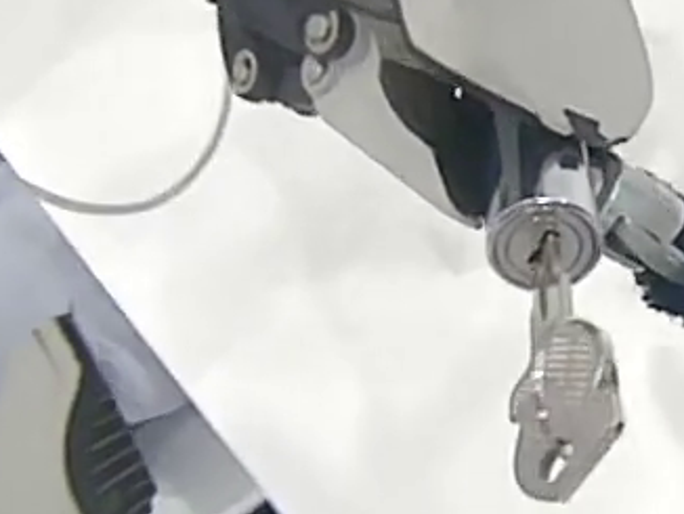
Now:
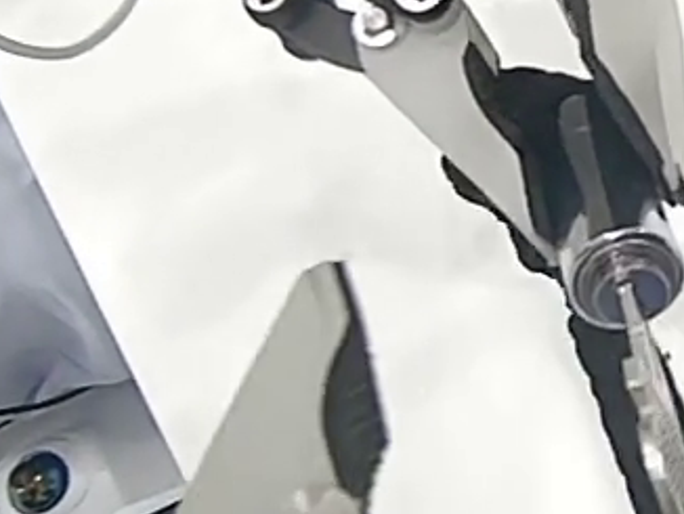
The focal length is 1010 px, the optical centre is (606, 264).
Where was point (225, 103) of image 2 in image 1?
[226, 134]
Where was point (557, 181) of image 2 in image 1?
moved
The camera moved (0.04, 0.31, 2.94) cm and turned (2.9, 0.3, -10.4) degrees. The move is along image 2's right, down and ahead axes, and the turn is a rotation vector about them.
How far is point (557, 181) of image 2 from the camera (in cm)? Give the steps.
Same point in image 1: it moved, so can't triangulate
Estimated depth ≈ 17.4 cm
